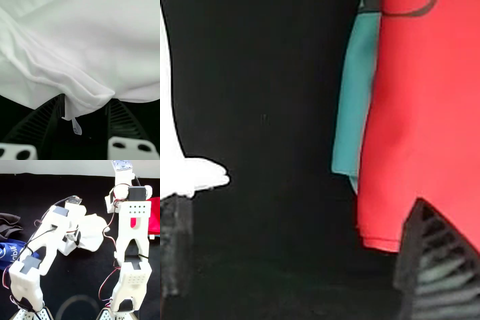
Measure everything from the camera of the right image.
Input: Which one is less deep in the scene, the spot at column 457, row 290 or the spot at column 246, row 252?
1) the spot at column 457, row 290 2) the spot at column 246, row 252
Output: 1
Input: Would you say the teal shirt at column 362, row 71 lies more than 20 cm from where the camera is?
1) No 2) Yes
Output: 2
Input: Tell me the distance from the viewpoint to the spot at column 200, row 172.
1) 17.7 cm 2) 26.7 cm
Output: 2
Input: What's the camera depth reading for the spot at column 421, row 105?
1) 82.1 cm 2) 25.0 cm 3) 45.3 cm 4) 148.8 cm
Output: 2
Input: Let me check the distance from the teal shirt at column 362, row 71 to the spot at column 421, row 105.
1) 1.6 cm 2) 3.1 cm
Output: 2
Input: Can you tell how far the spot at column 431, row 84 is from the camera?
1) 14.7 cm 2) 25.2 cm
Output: 2
